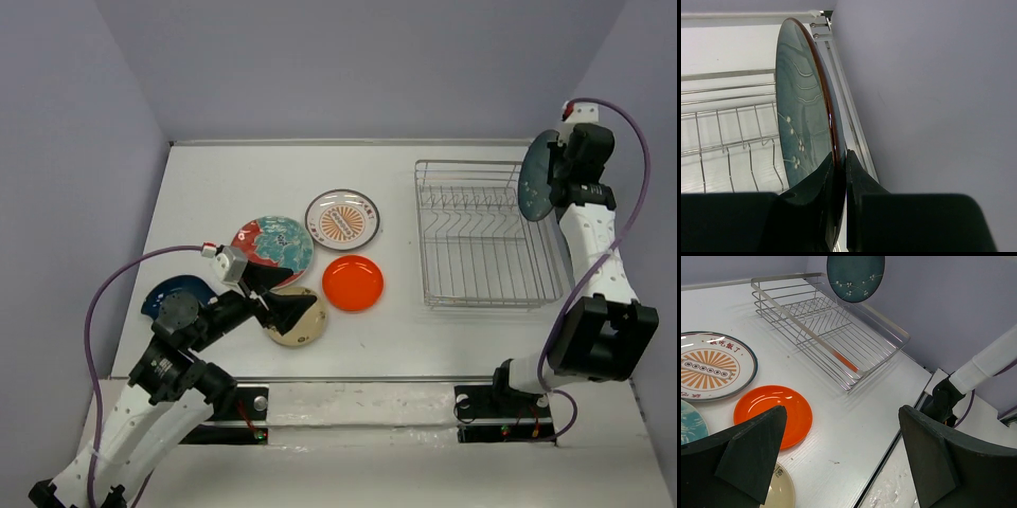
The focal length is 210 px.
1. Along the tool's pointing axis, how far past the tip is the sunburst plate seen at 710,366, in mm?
229
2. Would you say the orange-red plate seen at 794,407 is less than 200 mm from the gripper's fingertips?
No
